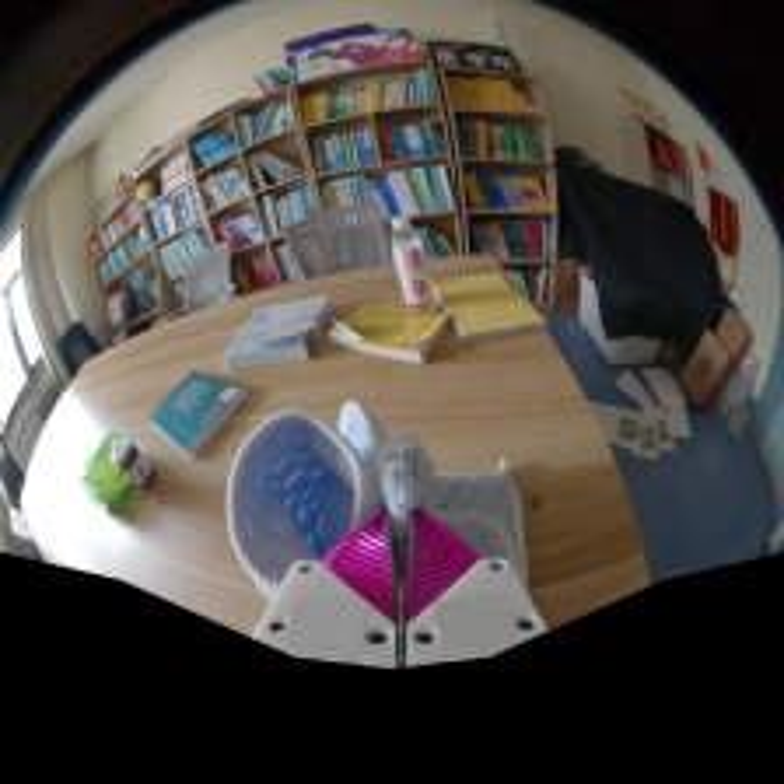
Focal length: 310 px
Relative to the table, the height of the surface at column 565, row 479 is 0.00 m.
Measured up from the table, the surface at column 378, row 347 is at 0.02 m.
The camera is 0.33 m above the table.
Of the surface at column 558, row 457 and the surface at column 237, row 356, the surface at column 558, row 457 is lower.
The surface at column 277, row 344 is 0.04 m above the table.
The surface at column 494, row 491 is 0.03 m above the table.
